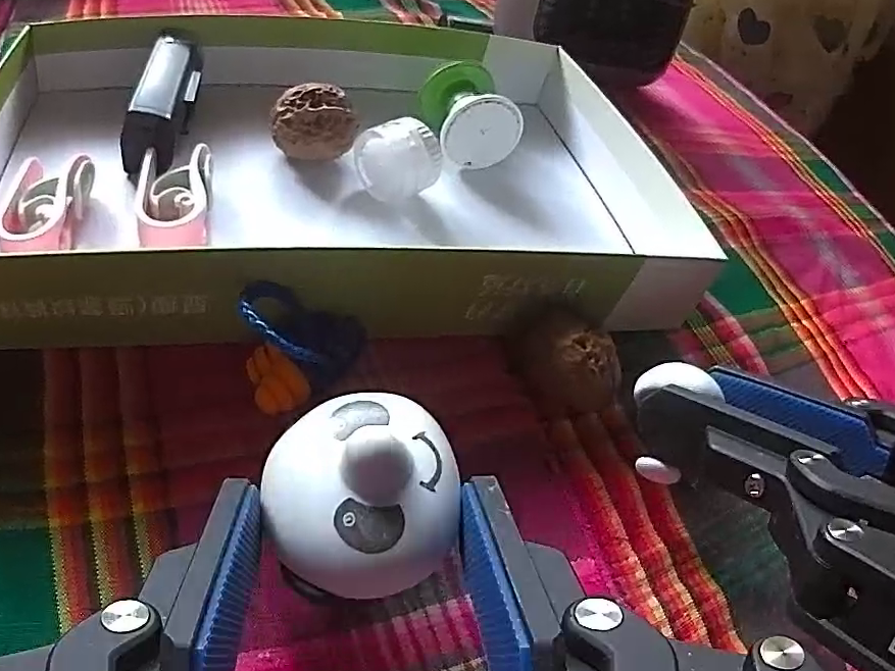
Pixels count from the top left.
Teleop here, how wide is the white ball-shaped panda toy at pixel (360, 481) so I can set the jaws (inches)? -> 1.5
Distance of the pink-and-white clip at pixel (173, 205) from the lens (inches)? -> 7.2
How far is the pink-and-white clip at pixel (173, 205) located from the white ball-shaped panda toy at pixel (360, 481) (inches)? -> 4.4
